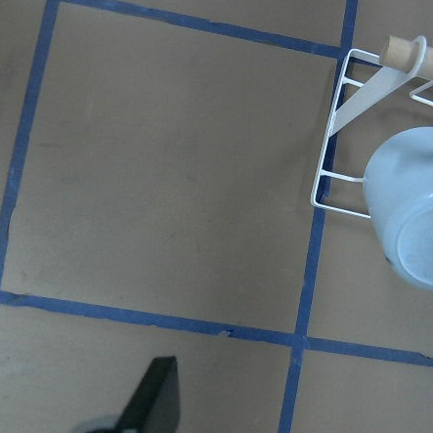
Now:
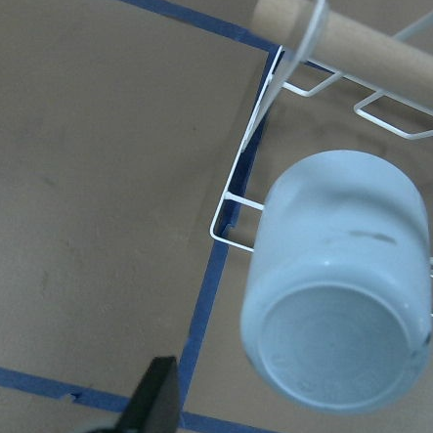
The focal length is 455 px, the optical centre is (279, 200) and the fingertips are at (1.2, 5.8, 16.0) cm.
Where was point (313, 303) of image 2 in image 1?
[431, 220]
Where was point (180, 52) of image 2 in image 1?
[271, 68]
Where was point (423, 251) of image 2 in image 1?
out of view
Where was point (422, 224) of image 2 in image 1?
out of view
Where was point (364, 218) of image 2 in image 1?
out of view
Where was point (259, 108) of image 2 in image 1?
[337, 103]
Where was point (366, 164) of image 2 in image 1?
out of view
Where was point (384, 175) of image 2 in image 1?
out of view
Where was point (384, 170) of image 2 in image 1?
out of view
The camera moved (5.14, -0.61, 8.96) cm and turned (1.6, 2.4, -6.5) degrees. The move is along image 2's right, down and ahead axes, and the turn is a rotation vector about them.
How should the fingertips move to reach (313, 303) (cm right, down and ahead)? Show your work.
Same point in image 1: (431, 220)
Lens distortion: small
With the camera's turn undone = (431, 220) rotated by (-1.6, -2.4, 6.5) degrees = (407, 248)
Shift in x = 407 - 313 = 94 px
Pixels from centre = 407 - 279 = 128 px
Depth = (focal length * move right - pixels from centre * move ahead) / shift = (455 * 5.14 - 128 * 8.96) / 94 = (2338.7 - 1146.88) / 94 = 1191.82 / 94 = 12.7 cm
Right of the camera = (x - centre x) * depth / focal length = (313 - 279) * 12.7 / 455 = 0.9 cm
Down from the camera = (y - centre y) * depth / focal length = (303 - 200) * 12.7 / 455 = 2.9 cm
From the fingertips = (right, down, depth) - fingertips = (0.9, 2.9, 12.7) - (1.2, 5.8, 16.0) = (-0.3, -2.9, -3.3) cm
Between the fingers? no
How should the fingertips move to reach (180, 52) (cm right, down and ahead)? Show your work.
Same point in image 1: (271, 68)
Lens distortion: small
With the camera's turn undone = (271, 68) rotated by (-1.6, -2.4, 6.5) degrees = (266, 80)
Shift in x = 266 - 180 = 86 px
Pixels from centre = 266 - 279 = -13 px
Depth = (focal length * move right - pixels from centre * move ahead) / shift = (455 * 5.14 - (-13) * 8.96) / 86 = (2338.7 - (-116.48)) / 86 = 2455.18 / 86 = 28.5 cm
Right of the camera = (x - centre x) * depth / focal length = (180 - 279) * 28.5 / 455 = -6.2 cm
Down from the camera = (y - centre y) * depth / focal length = (52 - 200) * 28.5 / 455 = -9.3 cm
From the fingertips = (right, down, depth) - fingertips = (-6.2, -9.3, 28.5) - (1.2, 5.8, 16.0) = (-7.4, -15.1, 12.5) cm
Between the fingers? no
